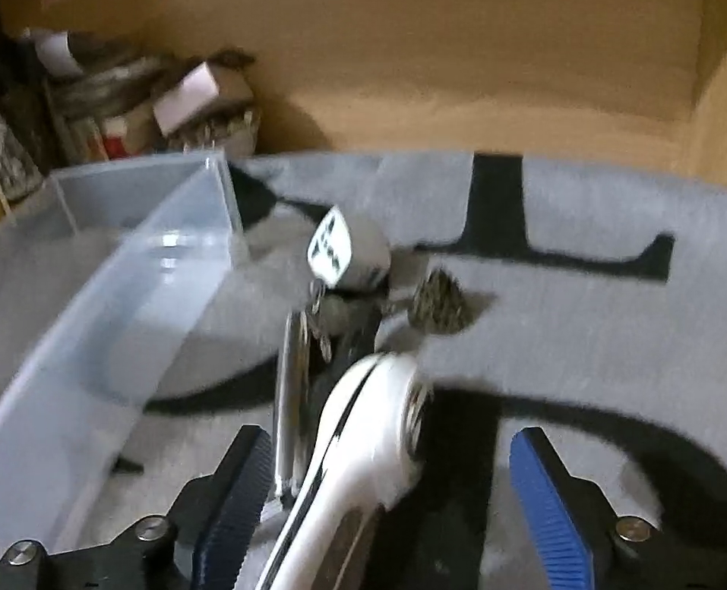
<question>Tell me the distance from the viewpoint to the spot at pixel (96, 16). A rough figure will do.</question>
<answer>0.41 m</answer>
<question>From the camera's point of view, is the spot at pixel (558, 362) more than 0.4 m away? Return a boolean.</question>
<answer>False</answer>
<question>Given the spot at pixel (399, 578) and the spot at pixel (228, 88), return the one farther from the camera.</question>
<answer>The spot at pixel (228, 88)</answer>
<question>What's the 3D distance the spot at pixel (604, 254) to the spot at pixel (655, 226)? A rough figure will do.</question>
<answer>0.06 m</answer>
